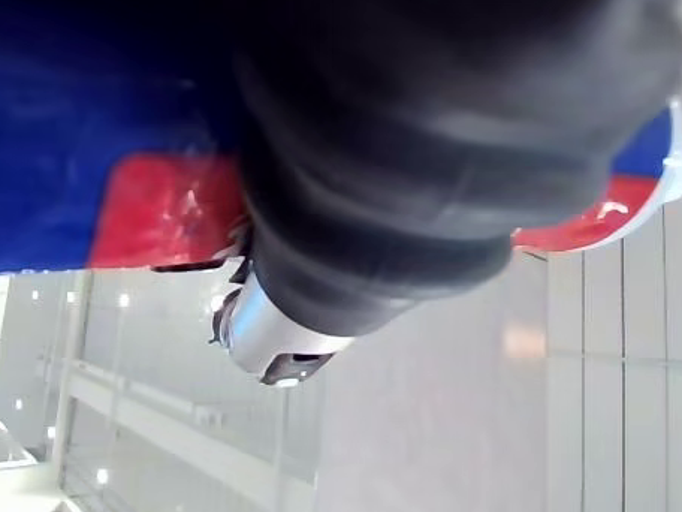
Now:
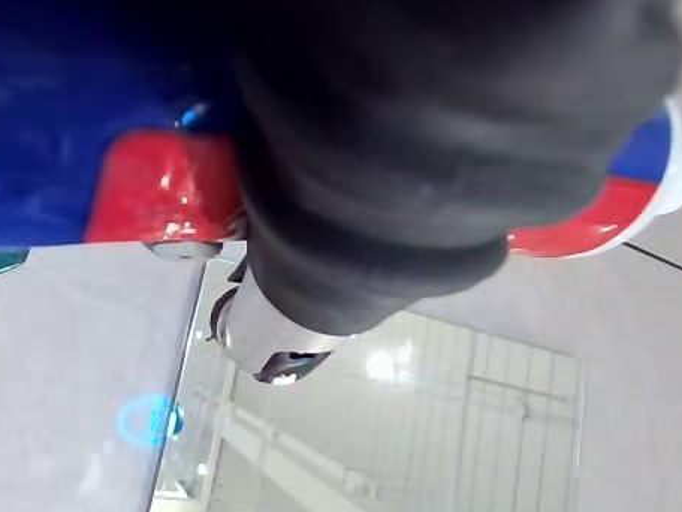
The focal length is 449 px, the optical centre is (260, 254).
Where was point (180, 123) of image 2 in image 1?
moved
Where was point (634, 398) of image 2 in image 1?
hidden
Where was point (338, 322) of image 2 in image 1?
on the gripper
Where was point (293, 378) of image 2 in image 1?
on the gripper
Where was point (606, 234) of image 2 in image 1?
on the gripper
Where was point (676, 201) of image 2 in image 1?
on the gripper
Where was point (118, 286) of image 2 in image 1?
out of view
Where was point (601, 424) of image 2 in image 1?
hidden
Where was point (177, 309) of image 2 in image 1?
out of view
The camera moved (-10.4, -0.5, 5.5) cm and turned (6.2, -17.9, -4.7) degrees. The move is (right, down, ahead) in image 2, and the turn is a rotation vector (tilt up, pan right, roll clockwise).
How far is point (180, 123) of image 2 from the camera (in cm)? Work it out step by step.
In image 1: it moved, so can't triangulate
Depth by eye ≈ 5.8 cm
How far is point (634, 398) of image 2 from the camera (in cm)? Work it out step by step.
In image 1: hidden, so can't triangulate
Depth by eye ≈ 61.4 cm
